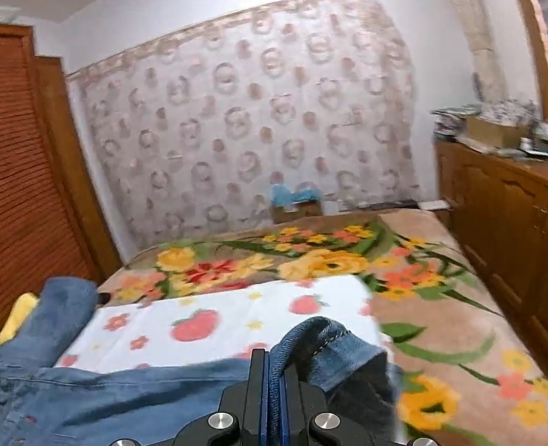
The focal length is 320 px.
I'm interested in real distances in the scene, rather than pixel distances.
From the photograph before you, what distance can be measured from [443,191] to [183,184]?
178.5cm

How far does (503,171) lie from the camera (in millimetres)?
1200

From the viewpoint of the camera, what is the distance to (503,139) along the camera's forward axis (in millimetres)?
1247

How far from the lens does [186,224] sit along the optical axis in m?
2.312

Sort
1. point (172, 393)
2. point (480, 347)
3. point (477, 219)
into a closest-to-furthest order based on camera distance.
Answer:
point (172, 393), point (480, 347), point (477, 219)

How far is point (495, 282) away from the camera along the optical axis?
4.517 ft

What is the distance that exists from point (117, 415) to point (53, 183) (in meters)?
1.335

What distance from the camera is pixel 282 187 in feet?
7.104

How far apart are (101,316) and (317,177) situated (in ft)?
5.745

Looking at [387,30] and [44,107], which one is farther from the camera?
[387,30]

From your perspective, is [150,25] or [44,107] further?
[150,25]

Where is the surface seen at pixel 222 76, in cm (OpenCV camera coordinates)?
(-32.8, -97.7, 196.2)

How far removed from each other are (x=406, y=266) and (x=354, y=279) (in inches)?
22.76

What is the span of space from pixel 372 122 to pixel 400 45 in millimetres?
594

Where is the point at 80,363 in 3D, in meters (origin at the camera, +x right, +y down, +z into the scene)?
(-0.315, 0.212, 0.416)

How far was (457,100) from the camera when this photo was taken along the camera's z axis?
1.827 meters

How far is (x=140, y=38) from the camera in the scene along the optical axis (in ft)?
6.186

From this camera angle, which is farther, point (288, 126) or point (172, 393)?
point (288, 126)

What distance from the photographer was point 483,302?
702mm

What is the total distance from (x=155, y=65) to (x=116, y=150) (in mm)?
684

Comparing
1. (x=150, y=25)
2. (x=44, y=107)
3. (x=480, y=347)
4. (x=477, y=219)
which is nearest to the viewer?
(x=480, y=347)

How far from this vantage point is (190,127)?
2084mm

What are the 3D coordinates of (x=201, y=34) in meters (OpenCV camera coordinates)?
(-0.470, -1.287, 1.866)
